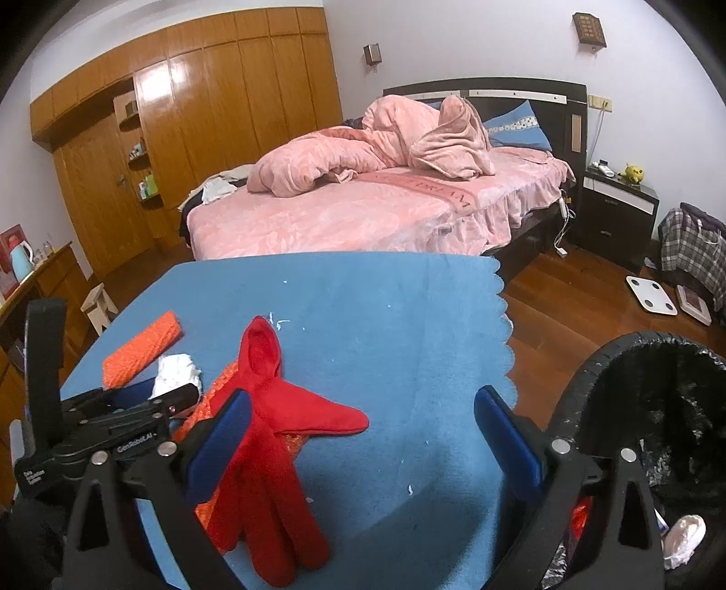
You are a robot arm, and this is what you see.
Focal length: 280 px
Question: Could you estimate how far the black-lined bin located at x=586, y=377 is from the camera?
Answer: Somewhere near 15 cm.

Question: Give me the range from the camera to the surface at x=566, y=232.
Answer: Maybe 125 cm.

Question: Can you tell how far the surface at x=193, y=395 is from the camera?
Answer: The camera is 19 cm from the surface at x=193, y=395.

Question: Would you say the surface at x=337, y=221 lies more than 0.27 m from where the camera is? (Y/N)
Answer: Y

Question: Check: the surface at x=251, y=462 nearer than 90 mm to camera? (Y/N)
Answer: N

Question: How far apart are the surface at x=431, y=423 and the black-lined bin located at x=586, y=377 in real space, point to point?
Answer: My estimate is 12 cm.

